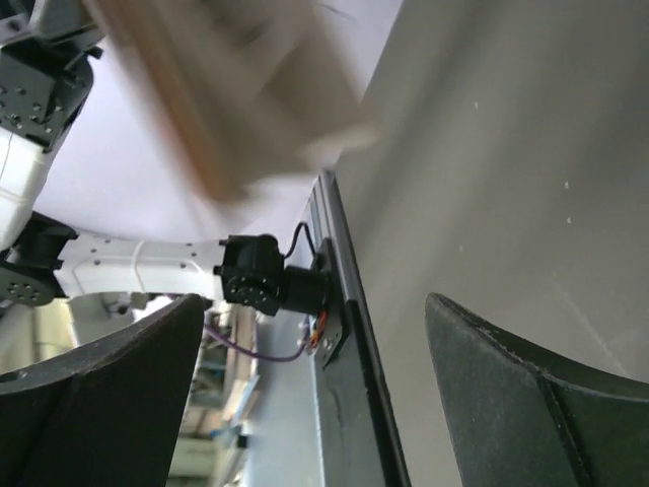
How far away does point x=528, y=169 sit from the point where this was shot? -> About 0.250m.
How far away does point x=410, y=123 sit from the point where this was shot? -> About 0.437m.
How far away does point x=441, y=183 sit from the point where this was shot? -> About 0.347m.
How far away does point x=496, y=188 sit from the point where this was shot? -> About 0.276m.
